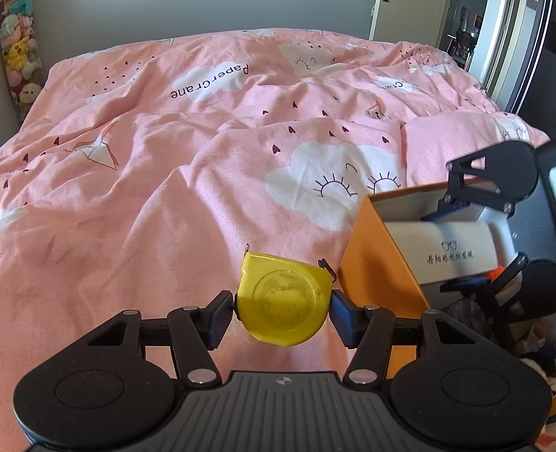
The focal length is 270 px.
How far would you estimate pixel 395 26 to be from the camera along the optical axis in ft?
5.018

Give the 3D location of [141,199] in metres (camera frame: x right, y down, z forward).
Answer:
(-0.157, -0.031, 0.287)

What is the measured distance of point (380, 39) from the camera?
5.258 feet

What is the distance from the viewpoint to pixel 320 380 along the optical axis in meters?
0.058

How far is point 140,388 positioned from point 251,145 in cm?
33.7

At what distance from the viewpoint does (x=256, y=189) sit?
31.4 centimetres

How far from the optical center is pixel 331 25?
1.558m

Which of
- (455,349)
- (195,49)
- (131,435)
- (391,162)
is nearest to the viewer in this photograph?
(131,435)

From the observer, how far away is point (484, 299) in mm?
174

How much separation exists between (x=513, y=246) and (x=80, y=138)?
558 millimetres

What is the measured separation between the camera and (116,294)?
20.4 centimetres

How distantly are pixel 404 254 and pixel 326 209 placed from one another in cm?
12.5

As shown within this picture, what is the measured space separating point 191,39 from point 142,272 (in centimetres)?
91.7

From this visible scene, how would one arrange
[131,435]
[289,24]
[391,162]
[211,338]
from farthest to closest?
[289,24] → [391,162] → [211,338] → [131,435]

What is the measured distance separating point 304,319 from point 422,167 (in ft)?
1.123

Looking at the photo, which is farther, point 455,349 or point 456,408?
point 455,349

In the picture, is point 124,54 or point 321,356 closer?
point 321,356

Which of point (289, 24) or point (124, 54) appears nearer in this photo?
point (124, 54)

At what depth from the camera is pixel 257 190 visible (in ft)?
1.023

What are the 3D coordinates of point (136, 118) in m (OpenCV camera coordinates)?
(-0.259, -0.196, 0.427)

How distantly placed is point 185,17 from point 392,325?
1.913 metres

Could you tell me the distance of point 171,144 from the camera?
36.0cm

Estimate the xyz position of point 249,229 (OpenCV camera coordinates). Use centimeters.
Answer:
(-3.0, 0.3, 28.3)
